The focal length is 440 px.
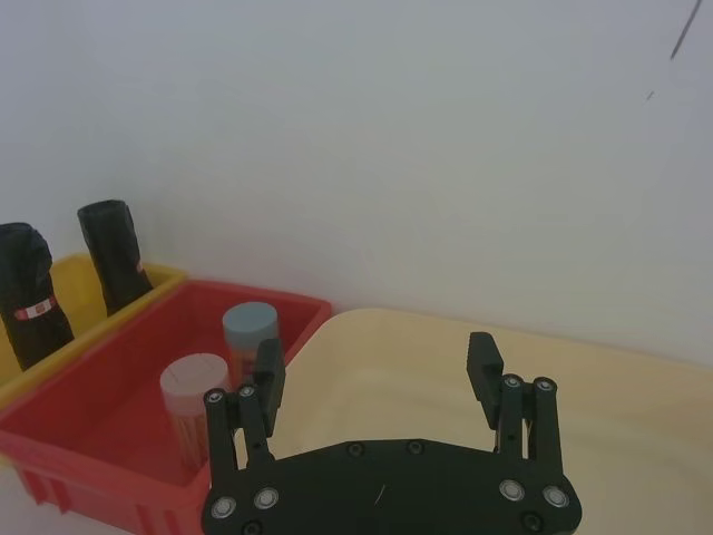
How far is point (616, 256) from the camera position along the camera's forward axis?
1.140 feet

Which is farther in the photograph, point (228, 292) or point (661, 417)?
point (228, 292)

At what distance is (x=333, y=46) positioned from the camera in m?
0.358

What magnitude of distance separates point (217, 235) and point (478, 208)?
28.0cm

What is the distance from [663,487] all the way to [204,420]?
355 mm

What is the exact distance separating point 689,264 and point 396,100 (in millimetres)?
260

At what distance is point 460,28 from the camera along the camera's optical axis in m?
0.319

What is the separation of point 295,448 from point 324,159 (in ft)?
0.835

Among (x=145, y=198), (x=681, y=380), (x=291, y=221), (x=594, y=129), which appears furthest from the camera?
(x=145, y=198)

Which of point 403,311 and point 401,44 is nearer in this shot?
point 401,44

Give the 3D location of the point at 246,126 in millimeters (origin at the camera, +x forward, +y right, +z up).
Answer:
(416, -107, 134)

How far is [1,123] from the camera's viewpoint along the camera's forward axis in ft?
1.721

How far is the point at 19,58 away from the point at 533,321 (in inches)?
23.69

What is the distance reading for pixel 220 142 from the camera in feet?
1.420

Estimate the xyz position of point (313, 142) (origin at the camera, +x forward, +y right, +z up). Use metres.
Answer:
(0.400, -0.041, 0.114)

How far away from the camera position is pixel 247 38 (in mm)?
380

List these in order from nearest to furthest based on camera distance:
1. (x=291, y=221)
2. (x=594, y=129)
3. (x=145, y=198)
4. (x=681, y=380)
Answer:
(x=594, y=129) < (x=681, y=380) < (x=291, y=221) < (x=145, y=198)

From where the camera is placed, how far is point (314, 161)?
0.408 meters

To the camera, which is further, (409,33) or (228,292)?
(228,292)

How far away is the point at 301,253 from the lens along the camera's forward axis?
45.5cm

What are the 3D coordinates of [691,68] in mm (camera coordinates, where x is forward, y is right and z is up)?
(278, 213, 127)

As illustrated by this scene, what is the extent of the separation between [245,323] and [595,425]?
32.1cm

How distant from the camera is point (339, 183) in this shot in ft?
1.342
